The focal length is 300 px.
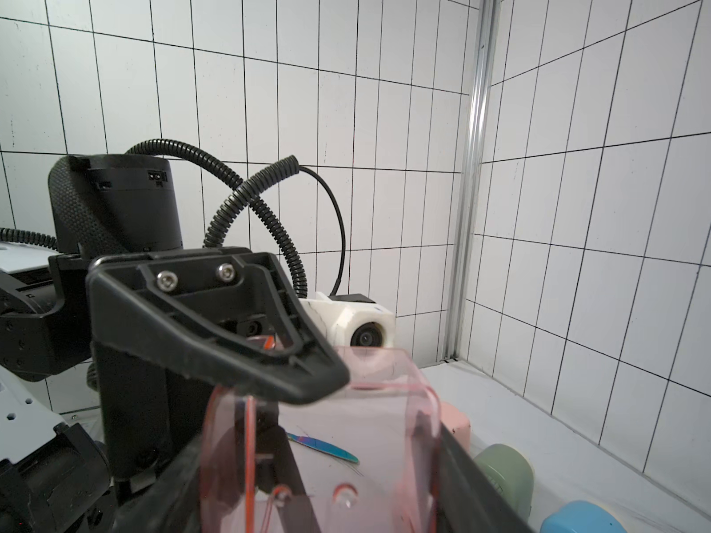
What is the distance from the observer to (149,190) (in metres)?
0.154

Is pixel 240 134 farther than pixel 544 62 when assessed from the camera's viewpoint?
No

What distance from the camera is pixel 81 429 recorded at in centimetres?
26.6

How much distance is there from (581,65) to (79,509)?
0.888 meters

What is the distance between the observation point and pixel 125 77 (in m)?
0.443

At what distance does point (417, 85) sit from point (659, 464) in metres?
0.736

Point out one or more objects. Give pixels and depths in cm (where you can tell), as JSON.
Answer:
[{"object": "pink tray", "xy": [370, 443]}, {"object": "blue sharpener", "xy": [578, 519]}, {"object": "green sharpener", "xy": [505, 471], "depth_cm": 37.1}]

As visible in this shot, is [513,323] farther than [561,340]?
Yes

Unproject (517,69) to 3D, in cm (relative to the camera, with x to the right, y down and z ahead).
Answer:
(33.1, -38.4, 67.3)

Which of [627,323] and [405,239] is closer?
[627,323]

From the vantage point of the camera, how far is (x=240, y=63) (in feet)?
1.682

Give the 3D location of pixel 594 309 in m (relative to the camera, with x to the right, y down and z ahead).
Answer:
(0.403, 0.069, 0.569)

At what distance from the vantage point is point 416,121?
27.42 inches

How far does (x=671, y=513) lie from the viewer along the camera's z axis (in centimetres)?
45.0

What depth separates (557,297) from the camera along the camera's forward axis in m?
0.621

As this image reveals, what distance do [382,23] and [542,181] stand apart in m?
0.435

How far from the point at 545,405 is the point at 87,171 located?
0.779m

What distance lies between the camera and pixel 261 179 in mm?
156
